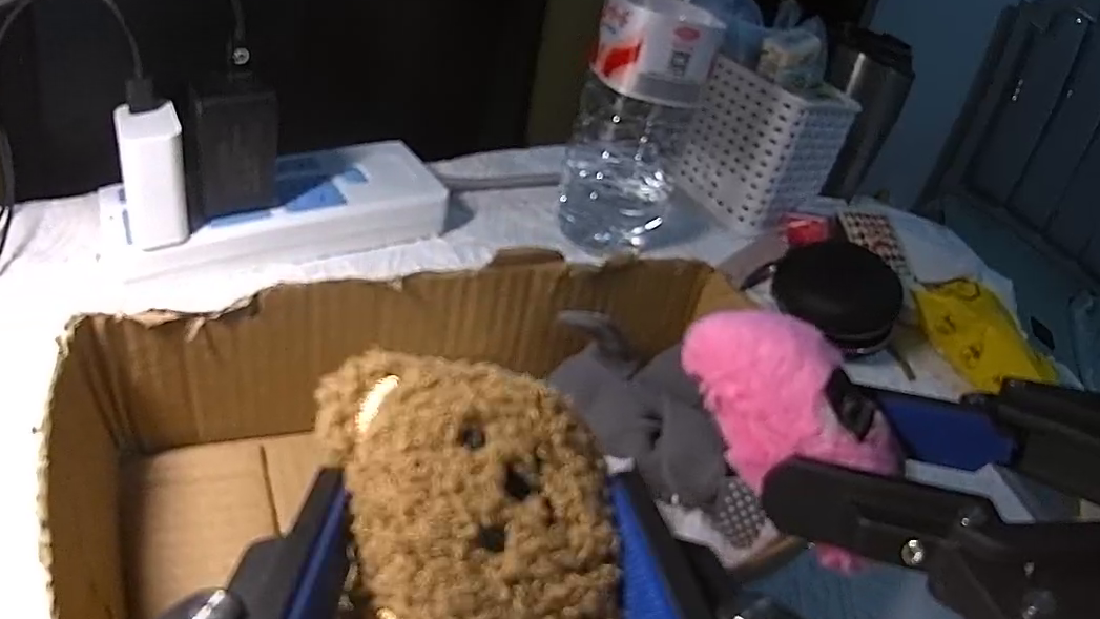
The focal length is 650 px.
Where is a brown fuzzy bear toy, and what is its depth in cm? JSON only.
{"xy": [481, 594], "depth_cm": 9.3}
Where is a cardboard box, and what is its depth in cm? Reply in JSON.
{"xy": [178, 452], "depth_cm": 21.9}
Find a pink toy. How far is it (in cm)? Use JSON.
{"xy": [762, 371], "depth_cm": 13.6}
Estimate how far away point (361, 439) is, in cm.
11.3
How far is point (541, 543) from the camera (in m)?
0.099
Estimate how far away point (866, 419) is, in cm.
12.9
